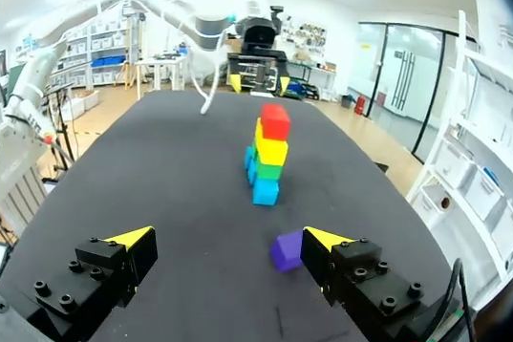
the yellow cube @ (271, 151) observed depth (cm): 25.6
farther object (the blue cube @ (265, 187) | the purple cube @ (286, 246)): blue cube
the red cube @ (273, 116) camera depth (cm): 25.2
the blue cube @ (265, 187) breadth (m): 0.034
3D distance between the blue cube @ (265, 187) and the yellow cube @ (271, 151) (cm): 5.2
